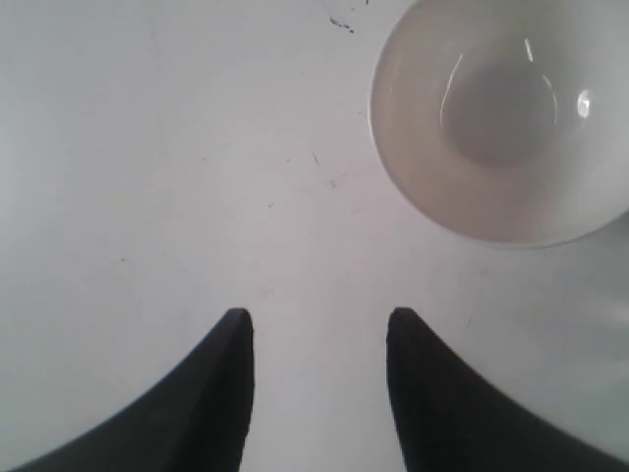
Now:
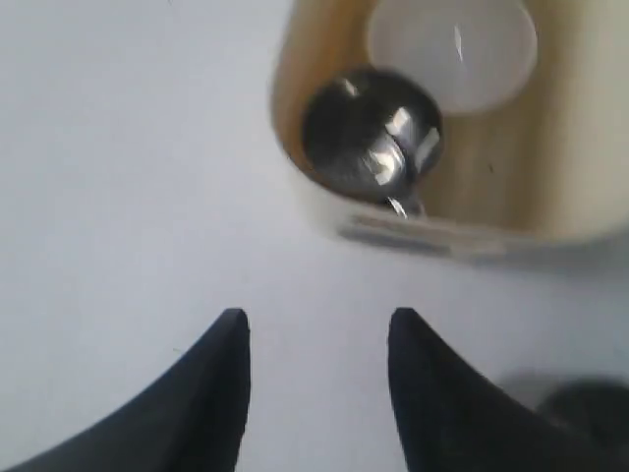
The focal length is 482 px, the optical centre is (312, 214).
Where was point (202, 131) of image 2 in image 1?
out of view
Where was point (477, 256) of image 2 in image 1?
out of view
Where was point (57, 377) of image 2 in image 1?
[168, 41]
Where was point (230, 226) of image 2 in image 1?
out of view
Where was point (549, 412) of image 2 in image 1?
out of view
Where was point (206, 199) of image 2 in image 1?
out of view
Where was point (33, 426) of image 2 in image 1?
[158, 96]
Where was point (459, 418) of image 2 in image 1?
on the gripper
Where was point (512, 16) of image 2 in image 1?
out of view
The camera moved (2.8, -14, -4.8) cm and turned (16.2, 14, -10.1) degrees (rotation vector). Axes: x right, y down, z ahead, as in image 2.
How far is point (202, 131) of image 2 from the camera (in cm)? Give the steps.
Match in image 1: out of view, so can't triangulate
Estimated depth ≈ 35.8 cm
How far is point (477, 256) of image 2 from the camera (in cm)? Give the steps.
Match in image 1: out of view, so can't triangulate
Estimated depth ≈ 34.0 cm
